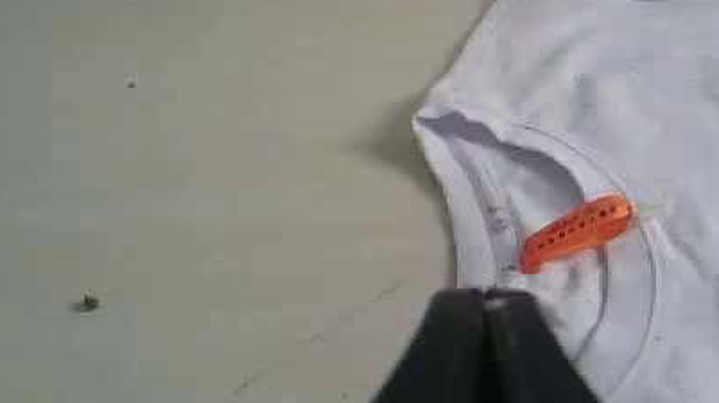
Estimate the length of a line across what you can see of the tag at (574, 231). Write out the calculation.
Physical size ≈ 5.0 cm
Opposite edges: (521, 254), (634, 207)
Size in the image = √((634 - 521)² + (254 - 207)²) = 122 px
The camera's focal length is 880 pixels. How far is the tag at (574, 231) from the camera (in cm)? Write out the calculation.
Distance = focal length × physical size / size in the image = 880 × 5.0 / 122 = 36.1 cm
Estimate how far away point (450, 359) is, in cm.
9.5
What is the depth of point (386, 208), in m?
0.403
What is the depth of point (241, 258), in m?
0.384
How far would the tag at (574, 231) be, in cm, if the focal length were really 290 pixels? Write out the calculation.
Distance = focal length × physical size / size in the image = 290 × 5.0 / 122 = 11.9 cm
